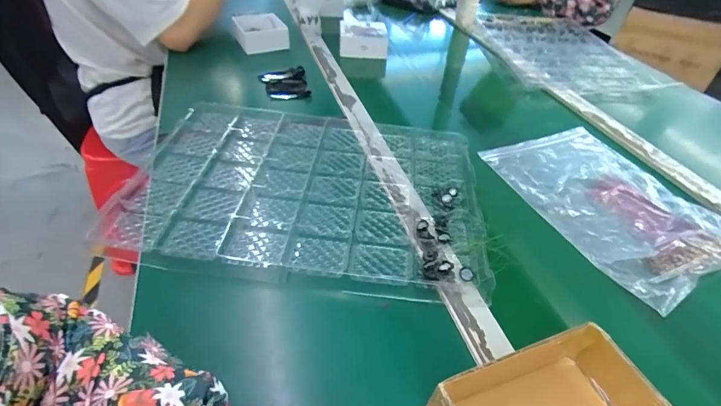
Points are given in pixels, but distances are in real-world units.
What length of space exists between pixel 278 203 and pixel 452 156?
0.909 ft

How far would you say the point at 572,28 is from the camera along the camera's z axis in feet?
3.836

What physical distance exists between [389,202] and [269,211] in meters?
0.157

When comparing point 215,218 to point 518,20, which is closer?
point 215,218

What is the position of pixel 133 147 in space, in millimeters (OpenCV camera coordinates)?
(-607, -149, 1030)

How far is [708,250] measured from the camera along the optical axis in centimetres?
44.8

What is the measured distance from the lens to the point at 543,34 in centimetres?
113.0

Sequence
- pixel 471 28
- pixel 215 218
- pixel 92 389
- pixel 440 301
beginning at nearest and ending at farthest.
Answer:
pixel 92 389 < pixel 440 301 < pixel 215 218 < pixel 471 28

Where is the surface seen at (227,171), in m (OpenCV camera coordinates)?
(-0.189, -0.045, 0.545)

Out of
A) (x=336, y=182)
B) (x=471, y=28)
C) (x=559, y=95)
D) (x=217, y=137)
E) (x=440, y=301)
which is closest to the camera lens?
(x=440, y=301)

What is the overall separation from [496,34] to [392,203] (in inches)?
34.00

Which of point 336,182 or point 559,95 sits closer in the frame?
point 336,182

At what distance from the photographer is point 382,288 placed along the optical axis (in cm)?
40.8

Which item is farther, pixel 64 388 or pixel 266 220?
pixel 266 220

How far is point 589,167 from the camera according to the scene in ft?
2.014

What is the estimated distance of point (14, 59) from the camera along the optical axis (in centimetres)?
98.4

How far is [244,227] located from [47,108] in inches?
42.60

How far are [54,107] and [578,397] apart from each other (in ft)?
4.488

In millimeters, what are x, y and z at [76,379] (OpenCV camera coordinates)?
(-187, 116, 254)

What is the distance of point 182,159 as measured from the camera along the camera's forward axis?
55.3 cm

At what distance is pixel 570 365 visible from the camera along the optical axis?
0.350 meters

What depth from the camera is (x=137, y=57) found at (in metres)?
0.912

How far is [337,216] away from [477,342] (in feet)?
0.714
